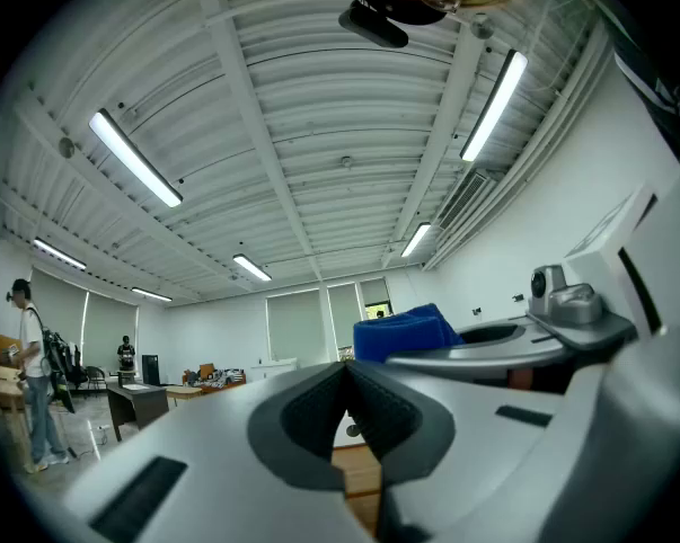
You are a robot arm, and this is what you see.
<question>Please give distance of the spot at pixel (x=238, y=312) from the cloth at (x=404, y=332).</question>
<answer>Roughly 5.09 m.</answer>
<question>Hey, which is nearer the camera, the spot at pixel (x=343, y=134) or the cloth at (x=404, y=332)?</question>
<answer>The cloth at (x=404, y=332) is the nearer one.</answer>
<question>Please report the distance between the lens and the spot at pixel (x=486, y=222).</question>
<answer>It's roughly 2.47 m from the lens.</answer>
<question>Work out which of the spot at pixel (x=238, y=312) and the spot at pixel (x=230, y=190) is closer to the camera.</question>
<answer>The closer one is the spot at pixel (x=230, y=190).</answer>
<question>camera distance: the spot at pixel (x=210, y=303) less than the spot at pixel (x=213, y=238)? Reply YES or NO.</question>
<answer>NO</answer>
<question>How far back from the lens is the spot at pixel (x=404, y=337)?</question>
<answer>It's about 0.11 m away.</answer>
